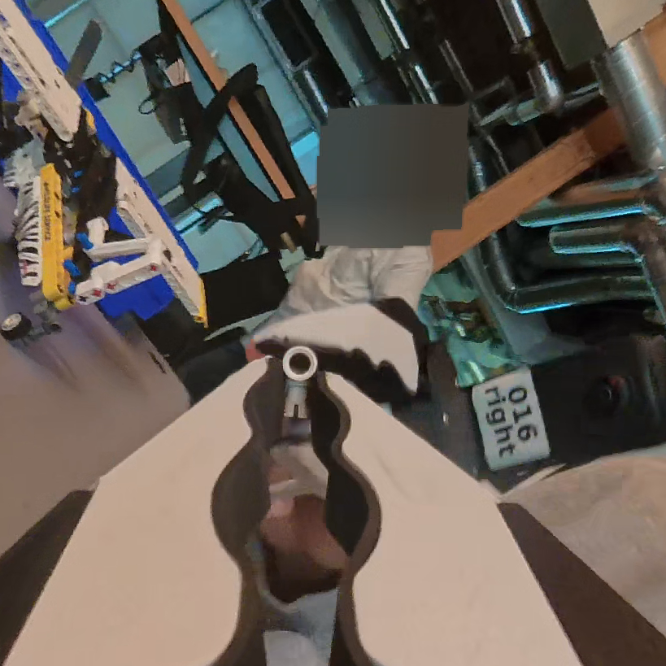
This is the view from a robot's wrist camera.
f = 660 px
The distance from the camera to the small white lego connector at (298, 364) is 13.7 cm.
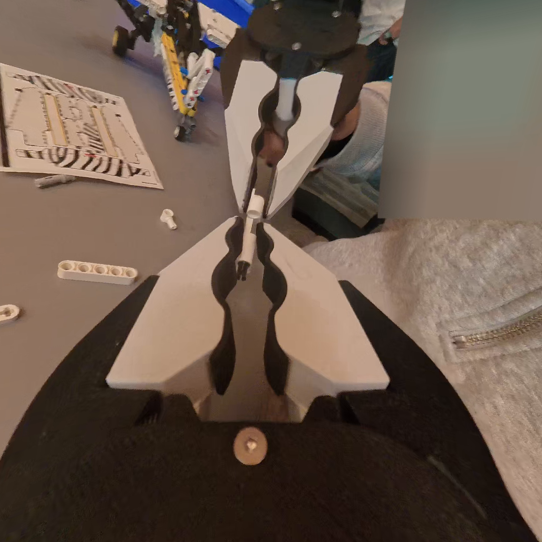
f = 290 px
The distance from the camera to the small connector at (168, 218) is 21.4 cm.
